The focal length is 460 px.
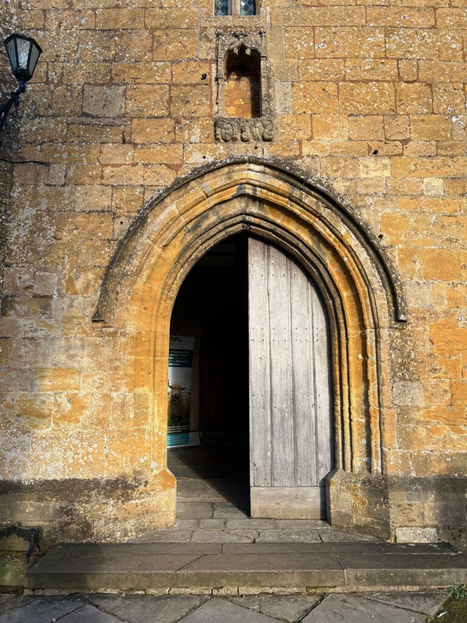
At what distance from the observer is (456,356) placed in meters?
3.68

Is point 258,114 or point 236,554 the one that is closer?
point 236,554

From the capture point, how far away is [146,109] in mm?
3969

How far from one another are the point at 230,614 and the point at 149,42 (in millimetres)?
4439

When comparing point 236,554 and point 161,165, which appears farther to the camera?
point 161,165

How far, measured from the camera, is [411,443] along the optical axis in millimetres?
3582

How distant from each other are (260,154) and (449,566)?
338 centimetres

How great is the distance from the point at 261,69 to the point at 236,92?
32 centimetres

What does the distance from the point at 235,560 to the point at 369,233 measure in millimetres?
2650

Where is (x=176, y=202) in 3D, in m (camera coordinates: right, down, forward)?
(-0.48, -0.92, 3.83)

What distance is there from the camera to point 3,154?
3869mm

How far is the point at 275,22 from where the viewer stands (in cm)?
411

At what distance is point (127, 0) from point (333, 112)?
6.98 ft

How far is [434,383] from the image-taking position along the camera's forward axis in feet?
12.0

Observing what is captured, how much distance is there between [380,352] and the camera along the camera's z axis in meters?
3.68

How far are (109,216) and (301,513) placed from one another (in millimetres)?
2992

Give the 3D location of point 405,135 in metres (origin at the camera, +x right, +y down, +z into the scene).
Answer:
(1.48, -1.52, 3.94)

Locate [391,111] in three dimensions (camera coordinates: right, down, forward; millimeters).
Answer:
(1374, -1739, 3969)

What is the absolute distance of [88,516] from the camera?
3416 mm

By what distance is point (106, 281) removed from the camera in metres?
3.67
